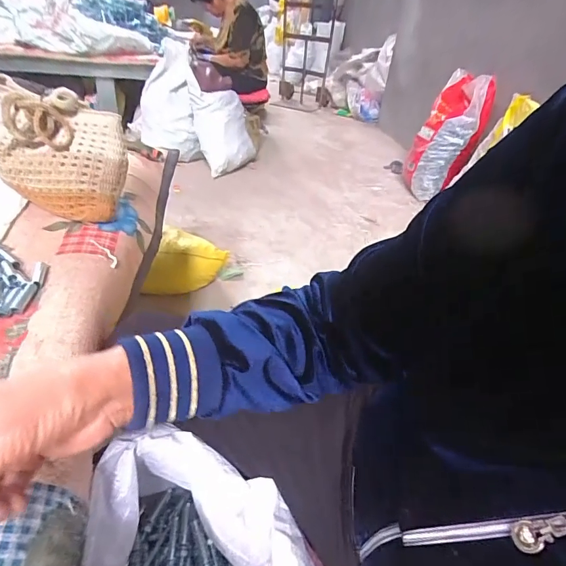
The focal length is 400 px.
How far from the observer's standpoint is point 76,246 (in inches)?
20.79

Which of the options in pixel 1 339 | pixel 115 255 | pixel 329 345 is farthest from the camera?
pixel 115 255

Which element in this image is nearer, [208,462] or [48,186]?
[208,462]

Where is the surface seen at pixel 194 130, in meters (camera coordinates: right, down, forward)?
(-0.481, -0.831, 2.134)

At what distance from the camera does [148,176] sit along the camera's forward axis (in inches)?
31.96

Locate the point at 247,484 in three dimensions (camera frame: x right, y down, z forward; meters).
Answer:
(-0.038, 0.216, 0.425)

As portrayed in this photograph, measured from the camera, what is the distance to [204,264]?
1296 millimetres

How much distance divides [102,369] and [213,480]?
23.0cm

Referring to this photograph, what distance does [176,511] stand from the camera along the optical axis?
521mm

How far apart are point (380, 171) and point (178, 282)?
176.7 cm

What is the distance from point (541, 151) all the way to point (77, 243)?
0.530 m

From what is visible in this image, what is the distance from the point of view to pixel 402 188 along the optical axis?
241.7cm

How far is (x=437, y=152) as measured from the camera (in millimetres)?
2089

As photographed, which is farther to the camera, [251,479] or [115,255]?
[115,255]

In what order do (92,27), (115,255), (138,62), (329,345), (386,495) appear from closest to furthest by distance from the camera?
(386,495) < (329,345) < (115,255) < (92,27) < (138,62)

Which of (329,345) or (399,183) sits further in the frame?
(399,183)

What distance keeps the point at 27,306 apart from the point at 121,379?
0.805 ft

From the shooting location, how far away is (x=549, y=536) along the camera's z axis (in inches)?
7.10

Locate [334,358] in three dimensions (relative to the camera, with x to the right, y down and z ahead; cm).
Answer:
(4.4, 6.4, 34.1)

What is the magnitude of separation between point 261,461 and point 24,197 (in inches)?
21.17

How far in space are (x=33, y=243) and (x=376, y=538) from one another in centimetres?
54.2

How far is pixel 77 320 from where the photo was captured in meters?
0.421

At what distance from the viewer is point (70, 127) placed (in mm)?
565
